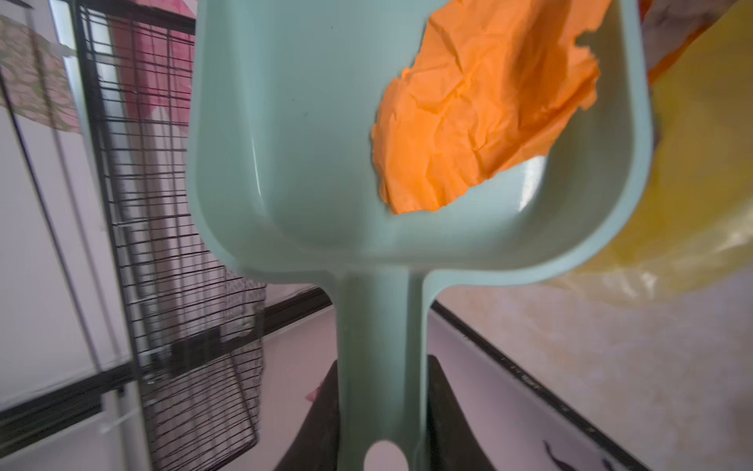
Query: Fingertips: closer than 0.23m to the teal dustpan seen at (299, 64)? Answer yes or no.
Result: yes
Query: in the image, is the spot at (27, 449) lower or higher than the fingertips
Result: lower
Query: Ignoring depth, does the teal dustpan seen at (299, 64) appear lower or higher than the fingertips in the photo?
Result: higher
